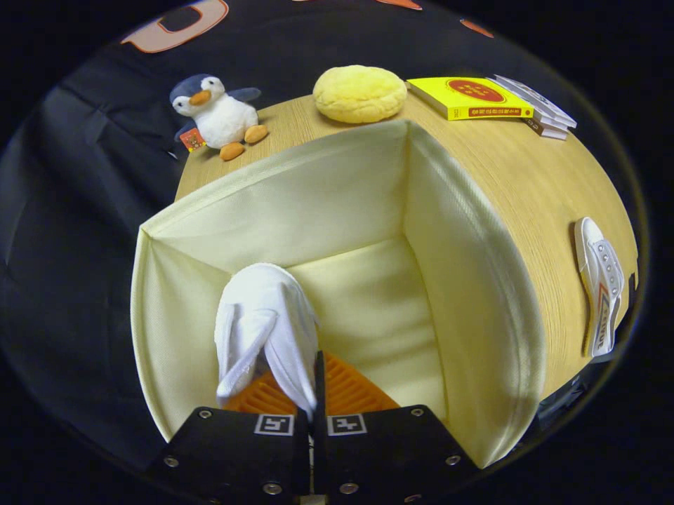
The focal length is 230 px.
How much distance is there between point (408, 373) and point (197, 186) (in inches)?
20.04

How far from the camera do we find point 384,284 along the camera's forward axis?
0.238 m

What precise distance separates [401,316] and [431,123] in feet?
1.268

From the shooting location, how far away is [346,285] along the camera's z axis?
0.245m

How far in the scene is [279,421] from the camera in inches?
2.29

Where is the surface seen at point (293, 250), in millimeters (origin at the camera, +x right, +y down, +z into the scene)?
(-43, -3, 226)

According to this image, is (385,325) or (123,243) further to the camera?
(123,243)

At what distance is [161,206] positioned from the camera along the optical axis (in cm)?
69.3

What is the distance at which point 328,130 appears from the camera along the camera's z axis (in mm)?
370

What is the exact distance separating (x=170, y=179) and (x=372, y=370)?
3.055ft

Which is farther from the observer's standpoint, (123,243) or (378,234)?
(123,243)

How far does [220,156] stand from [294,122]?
0.581ft

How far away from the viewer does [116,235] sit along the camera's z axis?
0.520m

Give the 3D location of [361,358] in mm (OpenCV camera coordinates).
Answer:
(28, 126, 215)

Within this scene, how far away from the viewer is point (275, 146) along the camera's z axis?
38.3 centimetres

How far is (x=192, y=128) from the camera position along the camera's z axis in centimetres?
31.2

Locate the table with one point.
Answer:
(528, 190)

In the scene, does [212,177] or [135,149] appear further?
[135,149]

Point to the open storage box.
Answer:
(472, 294)
